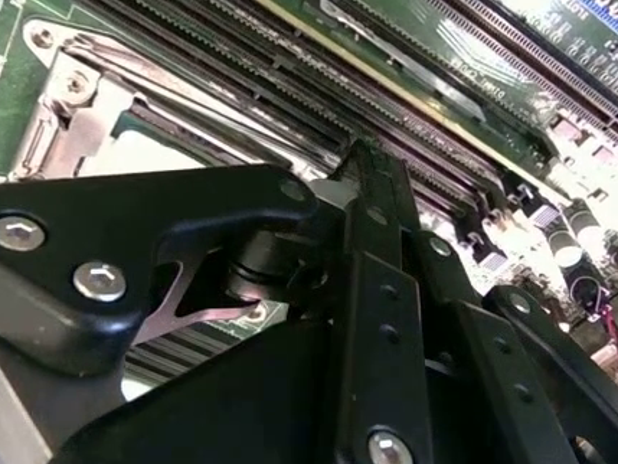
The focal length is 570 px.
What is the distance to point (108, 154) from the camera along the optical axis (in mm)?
162

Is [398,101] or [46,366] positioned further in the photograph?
[398,101]

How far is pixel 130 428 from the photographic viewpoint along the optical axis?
0.06 metres

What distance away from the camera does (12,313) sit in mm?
72

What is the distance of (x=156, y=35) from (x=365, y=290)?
0.09 meters

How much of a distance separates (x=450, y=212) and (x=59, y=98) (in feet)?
0.38

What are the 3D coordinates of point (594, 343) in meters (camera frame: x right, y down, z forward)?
(0.098, 0.038, 0.193)

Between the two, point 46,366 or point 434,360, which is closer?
point 46,366

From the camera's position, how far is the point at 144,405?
2.63 inches

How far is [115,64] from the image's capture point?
14.8 cm

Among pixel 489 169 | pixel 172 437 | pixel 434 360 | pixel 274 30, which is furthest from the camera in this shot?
pixel 489 169

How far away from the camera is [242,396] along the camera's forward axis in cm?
7.3

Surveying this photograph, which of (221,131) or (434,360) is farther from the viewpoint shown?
(221,131)

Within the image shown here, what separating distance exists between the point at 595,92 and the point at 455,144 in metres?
0.04

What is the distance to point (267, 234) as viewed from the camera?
0.11 m

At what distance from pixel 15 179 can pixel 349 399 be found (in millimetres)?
143

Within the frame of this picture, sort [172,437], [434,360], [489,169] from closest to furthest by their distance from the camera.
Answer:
[172,437], [434,360], [489,169]

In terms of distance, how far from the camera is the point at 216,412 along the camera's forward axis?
0.07 meters

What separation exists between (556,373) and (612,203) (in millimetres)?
90

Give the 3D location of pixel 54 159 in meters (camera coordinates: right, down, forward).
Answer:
(-0.073, -0.021, 0.165)

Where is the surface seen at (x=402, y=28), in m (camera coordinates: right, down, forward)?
(0.024, -0.052, 0.142)

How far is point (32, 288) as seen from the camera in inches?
2.76
